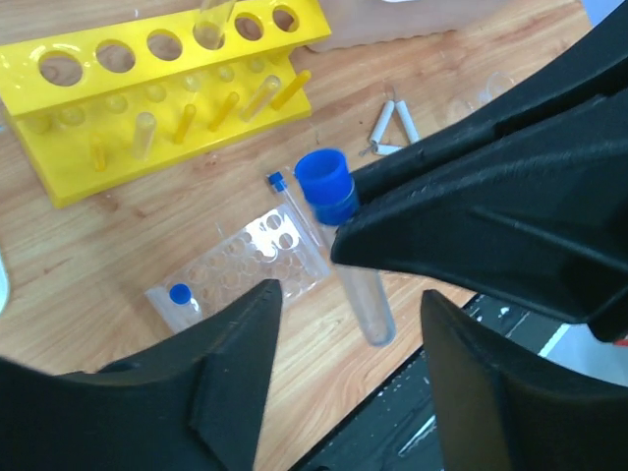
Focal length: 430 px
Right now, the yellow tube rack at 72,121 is 28.6 centimeters from the gripper tips.
